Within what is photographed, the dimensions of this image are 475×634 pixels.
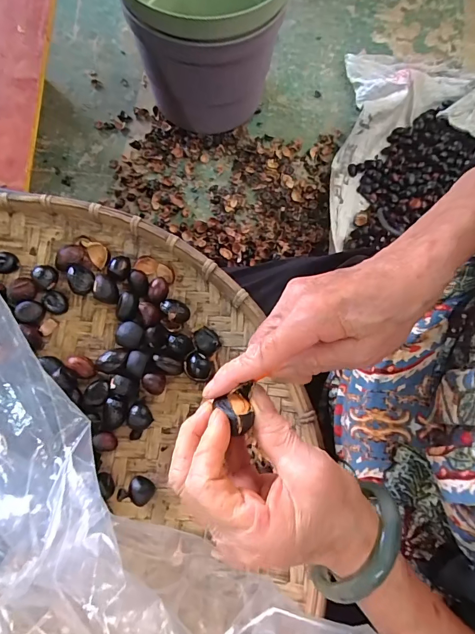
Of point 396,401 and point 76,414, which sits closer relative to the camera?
point 76,414

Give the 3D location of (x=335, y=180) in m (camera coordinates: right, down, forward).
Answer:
(0.205, -0.285, 0.815)

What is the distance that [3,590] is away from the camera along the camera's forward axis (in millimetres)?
196

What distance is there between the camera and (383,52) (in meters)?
0.938

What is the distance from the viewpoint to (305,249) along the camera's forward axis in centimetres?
80.9

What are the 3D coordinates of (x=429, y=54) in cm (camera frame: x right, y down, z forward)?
(46.0, -63.0, 93.3)

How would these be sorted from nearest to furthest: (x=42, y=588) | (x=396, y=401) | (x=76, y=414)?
(x=42, y=588), (x=76, y=414), (x=396, y=401)

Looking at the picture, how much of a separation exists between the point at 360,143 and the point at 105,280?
2.358 ft

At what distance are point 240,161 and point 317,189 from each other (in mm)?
179

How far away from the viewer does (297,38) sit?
941 mm

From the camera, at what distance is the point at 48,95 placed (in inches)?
33.22

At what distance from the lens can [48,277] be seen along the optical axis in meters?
0.349

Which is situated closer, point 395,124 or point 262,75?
point 262,75

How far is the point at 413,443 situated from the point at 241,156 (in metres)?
0.735

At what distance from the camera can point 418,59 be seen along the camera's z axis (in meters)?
0.920

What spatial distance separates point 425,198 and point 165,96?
56.4cm

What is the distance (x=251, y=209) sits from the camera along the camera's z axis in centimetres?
83.2

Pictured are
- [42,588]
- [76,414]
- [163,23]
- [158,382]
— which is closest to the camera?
[42,588]

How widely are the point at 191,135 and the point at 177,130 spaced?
0.107 ft

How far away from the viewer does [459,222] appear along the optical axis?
0.780ft

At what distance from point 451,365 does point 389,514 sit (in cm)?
10.5

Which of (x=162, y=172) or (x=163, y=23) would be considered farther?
(x=162, y=172)

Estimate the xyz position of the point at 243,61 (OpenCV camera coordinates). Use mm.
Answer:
(10, -446, 674)
